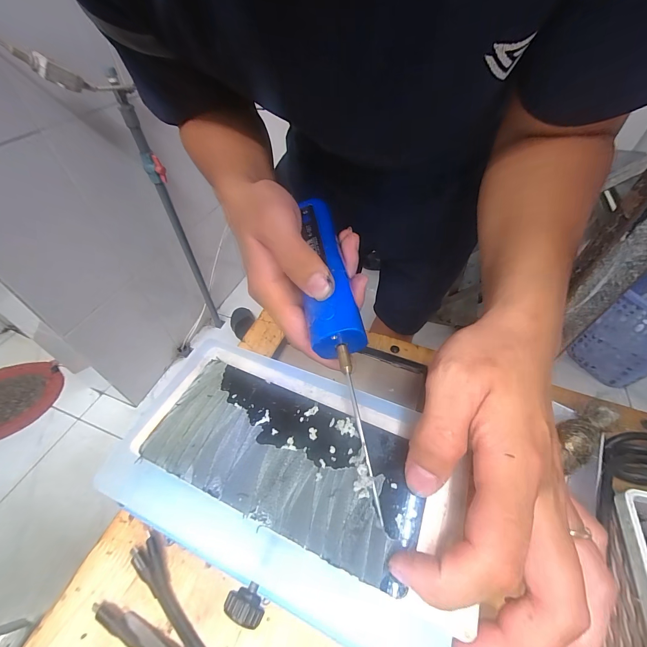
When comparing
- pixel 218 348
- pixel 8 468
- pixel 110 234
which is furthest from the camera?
pixel 8 468

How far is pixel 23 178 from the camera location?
57.2 cm

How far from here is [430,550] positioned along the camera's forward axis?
14.5 cm

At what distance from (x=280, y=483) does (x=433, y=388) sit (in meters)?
0.094

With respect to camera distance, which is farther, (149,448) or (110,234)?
(110,234)

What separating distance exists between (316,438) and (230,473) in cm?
4.9

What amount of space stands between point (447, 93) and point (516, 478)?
18.33 inches

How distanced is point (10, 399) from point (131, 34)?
4.050 ft

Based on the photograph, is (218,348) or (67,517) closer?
(218,348)

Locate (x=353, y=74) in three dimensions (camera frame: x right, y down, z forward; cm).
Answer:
(4.0, -32.6, 40.2)

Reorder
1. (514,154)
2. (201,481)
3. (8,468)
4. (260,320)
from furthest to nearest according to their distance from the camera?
(8,468) → (260,320) → (514,154) → (201,481)

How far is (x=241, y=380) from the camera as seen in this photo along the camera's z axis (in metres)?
0.200

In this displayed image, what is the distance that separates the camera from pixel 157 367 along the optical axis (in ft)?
3.619

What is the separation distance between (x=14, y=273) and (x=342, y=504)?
31.64 inches

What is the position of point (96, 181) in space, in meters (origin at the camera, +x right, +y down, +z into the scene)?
(-0.535, -0.334, 0.722)

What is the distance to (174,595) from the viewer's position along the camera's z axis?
0.760ft

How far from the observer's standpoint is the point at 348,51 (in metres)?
0.386

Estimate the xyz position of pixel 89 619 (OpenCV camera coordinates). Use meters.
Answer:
(-0.170, 0.214, 0.222)

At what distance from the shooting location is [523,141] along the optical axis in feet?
0.857

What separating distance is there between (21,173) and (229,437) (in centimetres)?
72.4

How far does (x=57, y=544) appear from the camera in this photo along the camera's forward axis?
78.4 cm

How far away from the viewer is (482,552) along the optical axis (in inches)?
4.53

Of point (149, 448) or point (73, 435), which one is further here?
point (73, 435)
